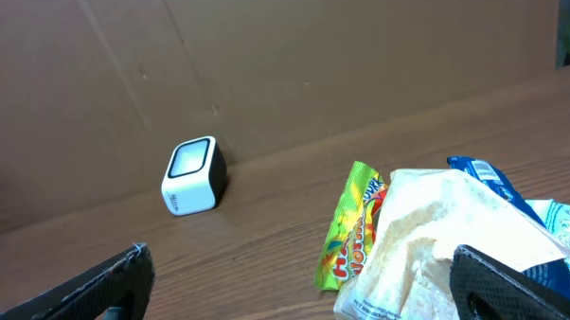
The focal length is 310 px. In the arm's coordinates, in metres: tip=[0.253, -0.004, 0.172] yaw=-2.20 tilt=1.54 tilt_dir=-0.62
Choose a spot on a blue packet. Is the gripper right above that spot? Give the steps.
Blue packet: pixel (550, 274)
Where the gripper would land: below the picture
Error right in the picture ≈ 0.123 m
Error up in the picture ≈ 0.065 m
Picture right, in the arm's axes = (cos(yaw), sin(yaw)) = (cos(-2.20), sin(-2.20)) = (-0.589, -0.808)
Picture up, in the arm's axes = (-sin(yaw), cos(yaw)) = (0.808, -0.589)
Move = error right × picture right + error up × picture up = 0.123 × (-0.589, -0.808) + 0.065 × (0.808, -0.589) = (-0.020, -0.138) m
New position = tip + move = (0.253, -0.004) + (-0.020, -0.138) = (0.233, -0.142) m
Length of the move = √((-0.020)² + (-0.138)²) = 0.139 m
Lined up (within 0.02 m)? 0.139 ≥ 0.02, so no
